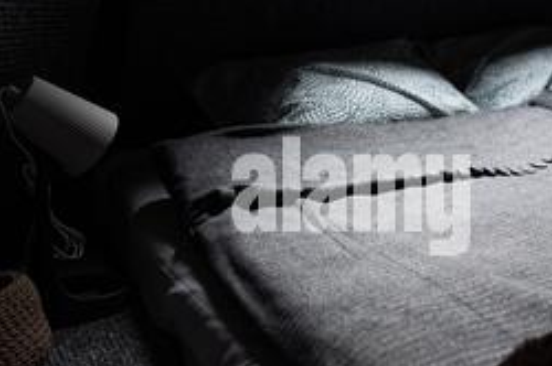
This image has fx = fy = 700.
From the image, the width of the white bedside lamp at 62,124 is estimated at 0.10 m.
In camera coordinates, the textured pillow cover at 330,89 has a depth of 1.39 m.
